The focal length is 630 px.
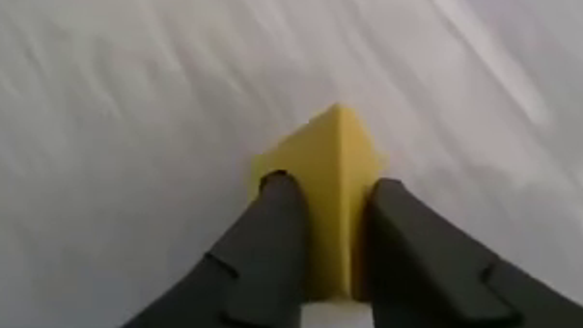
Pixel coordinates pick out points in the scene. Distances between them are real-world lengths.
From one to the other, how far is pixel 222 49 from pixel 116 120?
2.8 cm

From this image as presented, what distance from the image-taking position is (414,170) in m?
0.138

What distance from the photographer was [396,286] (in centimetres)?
8.4

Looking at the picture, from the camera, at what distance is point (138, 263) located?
138mm

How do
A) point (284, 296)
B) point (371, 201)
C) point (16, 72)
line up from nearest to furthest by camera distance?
1. point (284, 296)
2. point (371, 201)
3. point (16, 72)

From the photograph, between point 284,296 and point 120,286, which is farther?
point 120,286

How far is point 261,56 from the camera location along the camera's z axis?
136 mm

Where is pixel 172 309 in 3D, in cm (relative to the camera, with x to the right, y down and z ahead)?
(-1.2, 1.4, 6.3)

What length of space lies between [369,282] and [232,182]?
1.84 inches

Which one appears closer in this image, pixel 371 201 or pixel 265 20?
pixel 371 201

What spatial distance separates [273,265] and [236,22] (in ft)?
0.249

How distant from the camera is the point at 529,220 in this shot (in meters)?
0.139

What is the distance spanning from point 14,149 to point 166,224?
1.47 inches

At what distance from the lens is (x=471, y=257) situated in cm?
7.4

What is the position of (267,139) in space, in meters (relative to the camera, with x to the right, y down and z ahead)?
(-0.005, -0.005, 0.137)

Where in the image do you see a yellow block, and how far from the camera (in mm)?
(325, 201), 98 mm

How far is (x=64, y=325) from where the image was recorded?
5.45 inches

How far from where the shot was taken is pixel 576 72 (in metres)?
0.138
